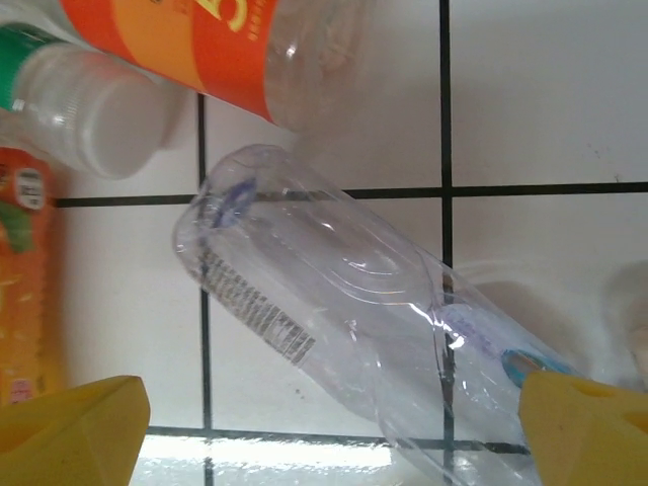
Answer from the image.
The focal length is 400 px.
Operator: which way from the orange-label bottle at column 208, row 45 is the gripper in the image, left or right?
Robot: right
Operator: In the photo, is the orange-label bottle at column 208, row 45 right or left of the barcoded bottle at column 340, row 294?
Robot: left
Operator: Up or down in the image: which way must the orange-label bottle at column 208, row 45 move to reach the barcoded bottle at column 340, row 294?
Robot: down
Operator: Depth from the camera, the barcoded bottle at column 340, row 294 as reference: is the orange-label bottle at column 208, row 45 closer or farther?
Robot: closer
